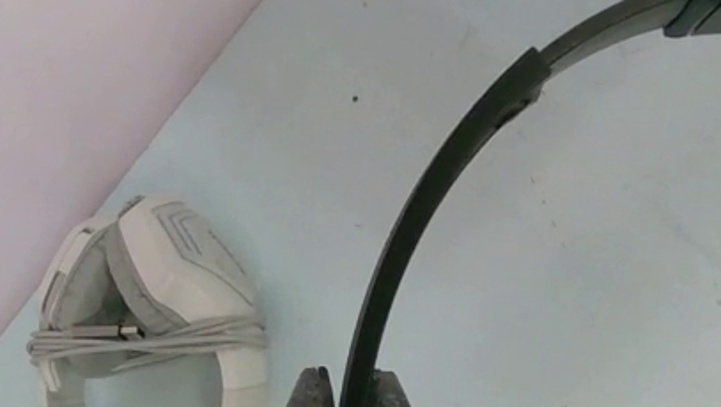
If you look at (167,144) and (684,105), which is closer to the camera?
(684,105)

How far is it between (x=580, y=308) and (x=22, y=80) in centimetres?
41.1

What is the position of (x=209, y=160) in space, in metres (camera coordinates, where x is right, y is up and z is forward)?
(-0.117, 0.033, 0.602)

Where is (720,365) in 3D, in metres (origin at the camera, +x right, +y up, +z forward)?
(0.186, -0.084, 0.384)

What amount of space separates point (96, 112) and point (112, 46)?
0.181 feet

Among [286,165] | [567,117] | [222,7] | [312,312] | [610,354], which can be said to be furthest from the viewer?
[222,7]

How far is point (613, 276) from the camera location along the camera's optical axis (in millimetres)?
425

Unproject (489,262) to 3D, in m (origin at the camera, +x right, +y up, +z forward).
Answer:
(0.079, -0.037, 0.464)

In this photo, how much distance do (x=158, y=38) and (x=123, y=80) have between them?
0.140ft

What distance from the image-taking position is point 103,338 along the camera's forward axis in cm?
48.4

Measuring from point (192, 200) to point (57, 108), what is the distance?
11.8cm

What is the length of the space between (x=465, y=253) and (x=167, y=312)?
187 mm

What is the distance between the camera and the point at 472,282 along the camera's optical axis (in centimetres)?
46.5

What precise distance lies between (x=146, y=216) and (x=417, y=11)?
234mm

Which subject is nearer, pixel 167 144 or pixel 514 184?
pixel 514 184

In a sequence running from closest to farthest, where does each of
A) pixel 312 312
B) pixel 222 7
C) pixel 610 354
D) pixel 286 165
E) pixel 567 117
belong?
pixel 610 354 < pixel 567 117 < pixel 312 312 < pixel 286 165 < pixel 222 7

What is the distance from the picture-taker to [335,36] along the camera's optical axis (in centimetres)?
57.9

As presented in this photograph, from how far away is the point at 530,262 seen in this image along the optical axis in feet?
1.481

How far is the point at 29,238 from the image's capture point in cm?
63.1

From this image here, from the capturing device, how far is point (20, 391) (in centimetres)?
62.8

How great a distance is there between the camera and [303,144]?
0.562 metres

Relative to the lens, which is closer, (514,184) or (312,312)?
(514,184)

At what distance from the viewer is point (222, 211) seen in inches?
22.86
